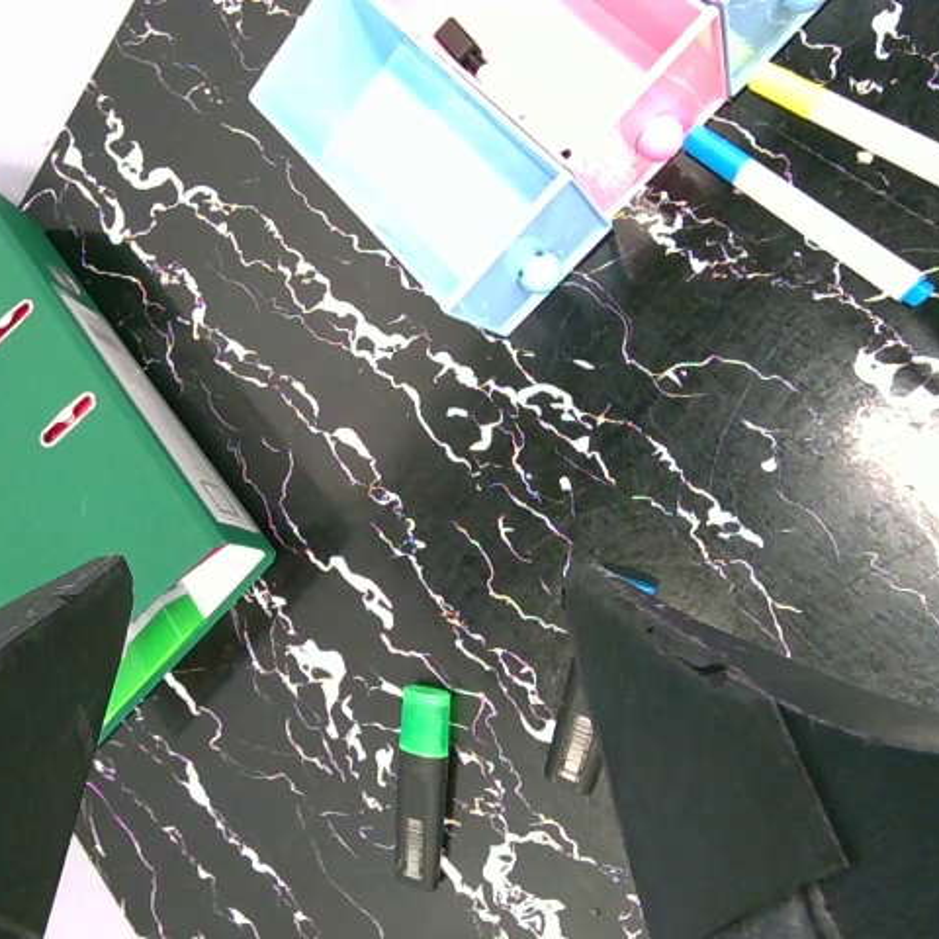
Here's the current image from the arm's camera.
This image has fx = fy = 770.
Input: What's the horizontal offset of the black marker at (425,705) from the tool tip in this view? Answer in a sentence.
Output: Centering the tool tip on the black marker at (425,705) calls for a sideways translation of 3.7 cm to the right.
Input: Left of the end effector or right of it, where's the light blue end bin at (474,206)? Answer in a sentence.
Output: The light blue end bin at (474,206) is positioned to the gripper's right.
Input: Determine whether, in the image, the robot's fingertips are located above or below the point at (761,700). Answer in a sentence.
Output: The robot's fingertips appear above the point at (761,700) in the image.
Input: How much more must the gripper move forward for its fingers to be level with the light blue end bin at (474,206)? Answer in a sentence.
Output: The light blue end bin at (474,206) lies ahead of the gripper tips, along the gripper axis, by 28.6 cm.
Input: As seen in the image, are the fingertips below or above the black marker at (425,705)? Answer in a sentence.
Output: The fingertips appear above the black marker at (425,705) in the image.
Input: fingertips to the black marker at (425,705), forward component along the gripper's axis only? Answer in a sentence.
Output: The forward offset of the black marker at (425,705) from the gripper's fingertips along the gripper's axis is 8.4 cm.
